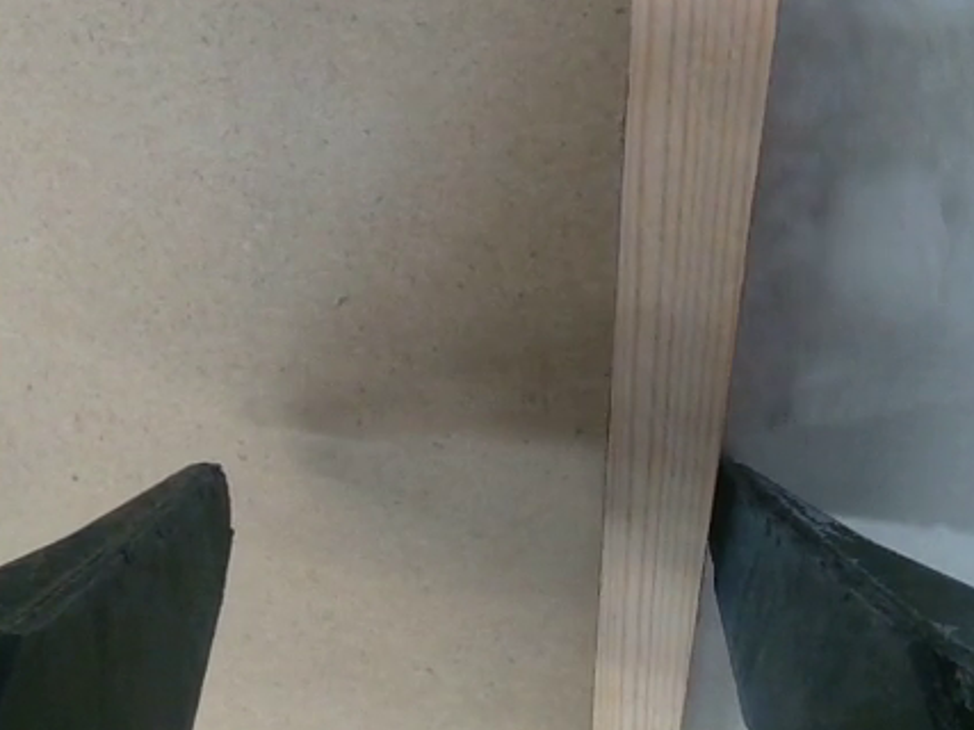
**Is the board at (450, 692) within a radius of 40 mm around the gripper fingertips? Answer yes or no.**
no

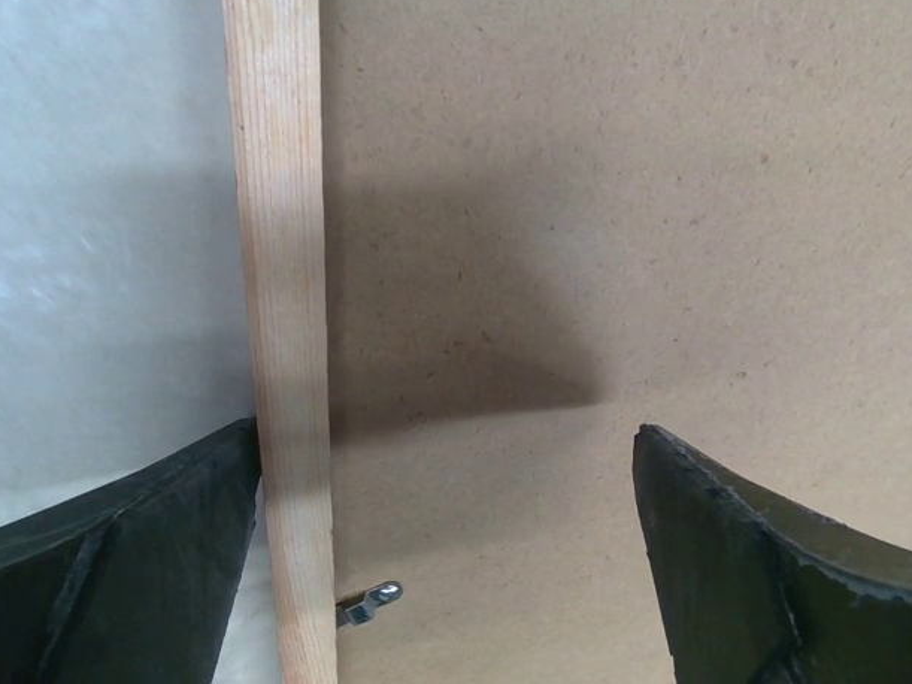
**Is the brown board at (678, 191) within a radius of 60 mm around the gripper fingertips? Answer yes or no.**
no

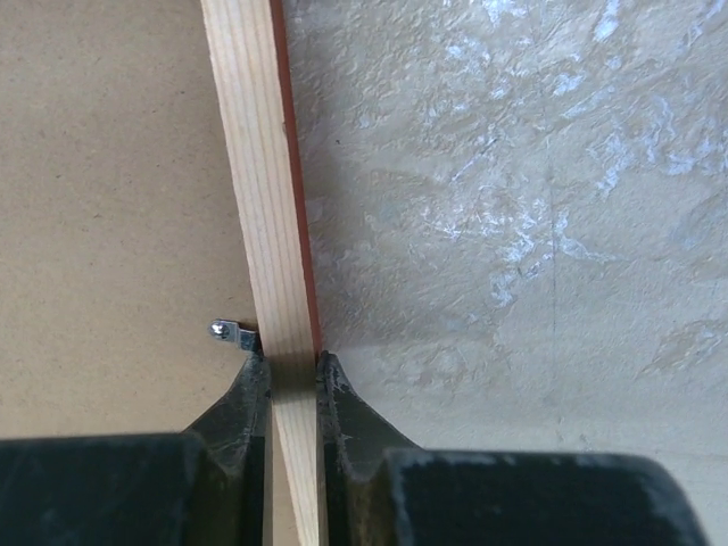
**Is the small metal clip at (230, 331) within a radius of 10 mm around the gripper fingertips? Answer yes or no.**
no

